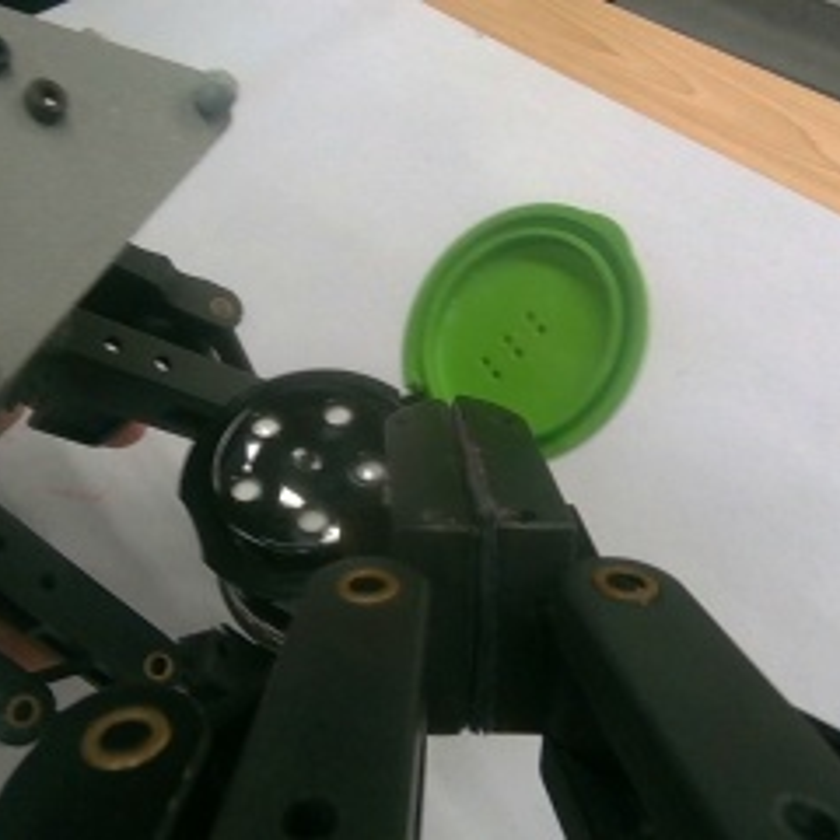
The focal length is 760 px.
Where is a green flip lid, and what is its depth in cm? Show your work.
Location: (530, 330)
Opposite edges: (493, 402), (589, 211)
Apparent size = √((589 − 493)² + (402 − 211)²) = 214 px
Actual size ≈ 3.2 cm
Distance from the camera = focal length × actual size / apparent size = 760 × 3.2 / 214 = 11.4 cm
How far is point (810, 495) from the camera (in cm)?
21.8
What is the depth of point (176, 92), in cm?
7.9
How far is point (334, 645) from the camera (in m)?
0.07
